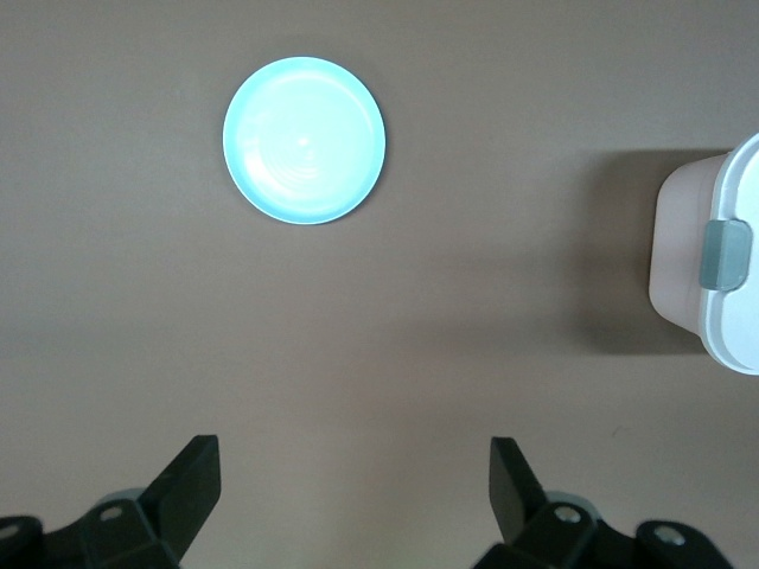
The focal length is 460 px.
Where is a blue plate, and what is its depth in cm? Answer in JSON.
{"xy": [303, 140], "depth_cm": 53.5}
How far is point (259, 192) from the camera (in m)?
0.54
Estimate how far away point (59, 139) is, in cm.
53.3
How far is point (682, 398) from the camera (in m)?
0.61
